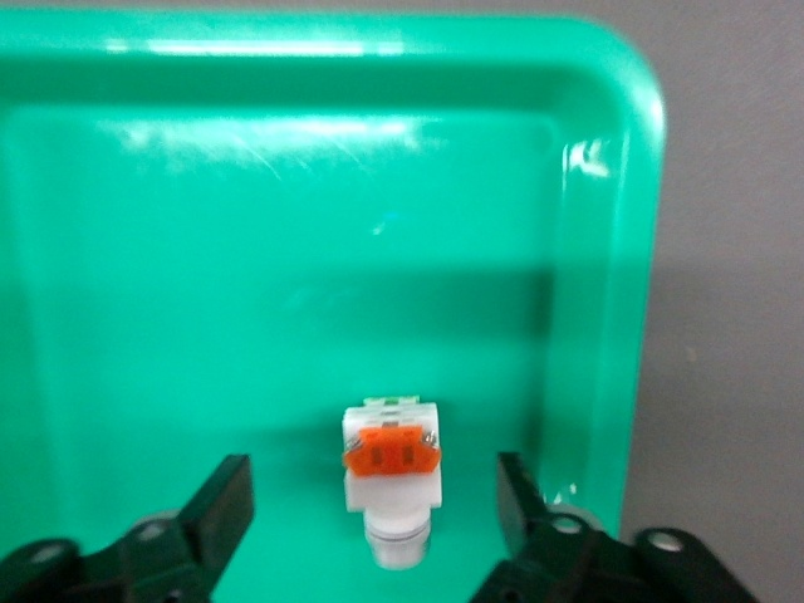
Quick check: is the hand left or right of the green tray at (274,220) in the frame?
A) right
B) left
A)
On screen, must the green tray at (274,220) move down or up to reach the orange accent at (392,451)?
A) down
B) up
A)
